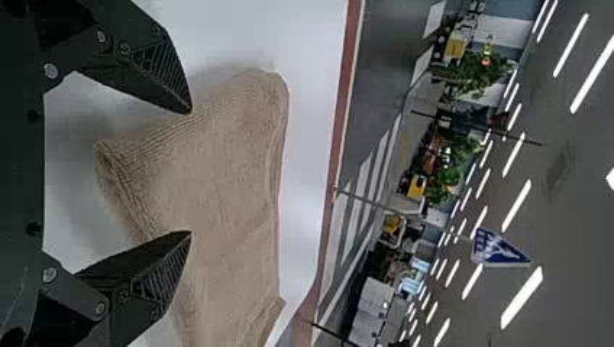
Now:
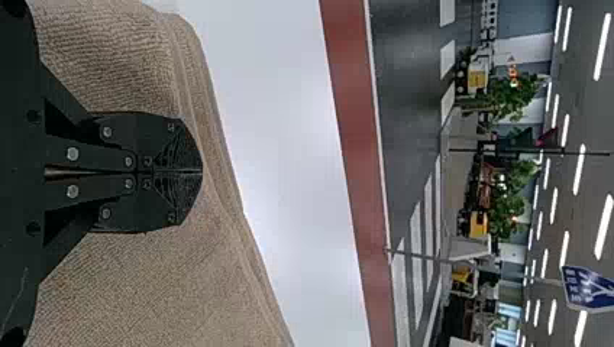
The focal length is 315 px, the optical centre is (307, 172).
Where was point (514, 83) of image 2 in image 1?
[486, 61]
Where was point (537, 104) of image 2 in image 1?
[498, 89]
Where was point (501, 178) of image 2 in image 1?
[447, 150]
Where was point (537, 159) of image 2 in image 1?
[482, 140]
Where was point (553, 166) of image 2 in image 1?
[494, 148]
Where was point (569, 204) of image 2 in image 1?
[496, 184]
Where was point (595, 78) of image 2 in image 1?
[554, 75]
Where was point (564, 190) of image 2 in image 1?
[495, 171]
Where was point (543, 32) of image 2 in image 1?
[526, 19]
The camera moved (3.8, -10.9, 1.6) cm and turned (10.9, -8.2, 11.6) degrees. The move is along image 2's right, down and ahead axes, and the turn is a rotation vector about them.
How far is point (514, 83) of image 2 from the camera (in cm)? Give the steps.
Same point in image 1: (486, 61)
Lens distortion: small
Without the rotation = (486, 61) rotated by (-10.9, 8.2, -11.6) degrees = (516, 79)
Parallax in y = 79 - 83 = -4 px, too small to triangulate
Depth ~ 765.7 cm
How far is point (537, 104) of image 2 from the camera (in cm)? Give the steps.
Same point in image 1: (498, 89)
Lens distortion: small
Without the rotation = (498, 89) rotated by (-10.9, 8.2, -11.6) degrees = (538, 103)
Parallax in x = 538 - 537 = 1 px, too small to triangulate
Depth ~ 1166.8 cm
